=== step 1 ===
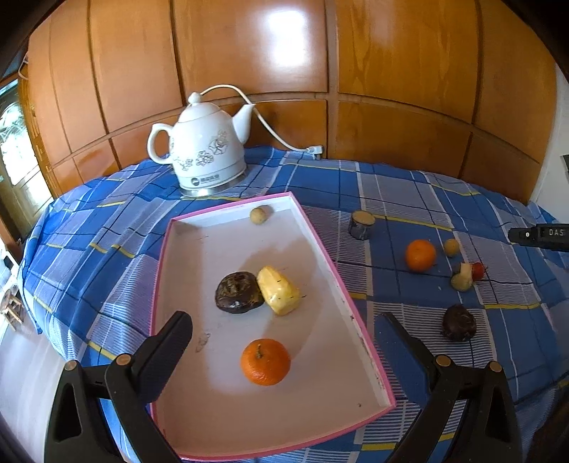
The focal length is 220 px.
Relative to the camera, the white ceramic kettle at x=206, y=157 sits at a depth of 344 mm.
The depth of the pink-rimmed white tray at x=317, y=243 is 239 mm.
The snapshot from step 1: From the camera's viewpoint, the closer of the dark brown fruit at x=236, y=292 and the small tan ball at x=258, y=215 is the dark brown fruit.
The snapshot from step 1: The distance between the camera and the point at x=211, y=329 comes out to 199 mm.
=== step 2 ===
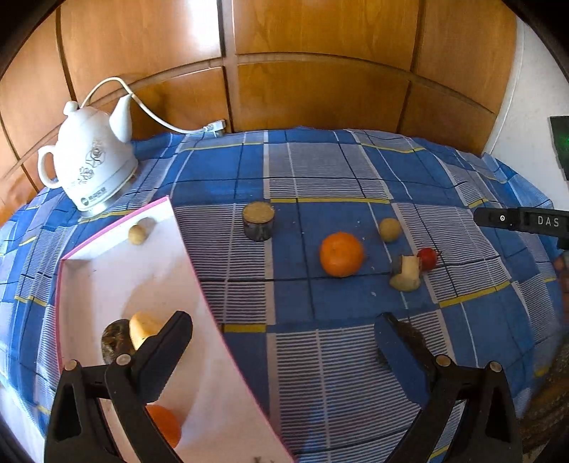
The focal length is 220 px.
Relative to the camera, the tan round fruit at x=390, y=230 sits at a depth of 222 mm.
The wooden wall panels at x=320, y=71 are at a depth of 313 mm.
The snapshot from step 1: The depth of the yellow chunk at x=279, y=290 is 194 mm.
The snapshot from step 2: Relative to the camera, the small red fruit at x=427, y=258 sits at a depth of 197 mm.
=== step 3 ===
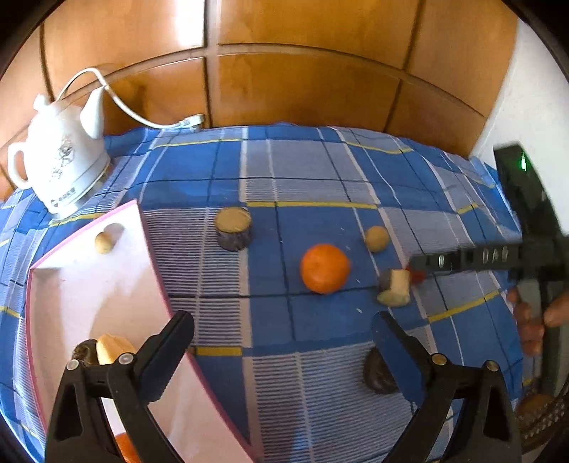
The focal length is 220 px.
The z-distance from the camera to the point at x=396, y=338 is 80 mm.
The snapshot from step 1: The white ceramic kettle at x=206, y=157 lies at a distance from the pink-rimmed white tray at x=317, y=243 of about 255 mm.
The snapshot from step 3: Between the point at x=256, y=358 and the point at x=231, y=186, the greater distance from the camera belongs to the point at x=231, y=186.
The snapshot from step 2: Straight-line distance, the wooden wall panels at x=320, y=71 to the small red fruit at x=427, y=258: 376 mm.
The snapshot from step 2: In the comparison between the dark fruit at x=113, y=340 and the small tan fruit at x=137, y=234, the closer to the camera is the dark fruit.
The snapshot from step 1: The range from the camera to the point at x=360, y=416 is 132 mm.
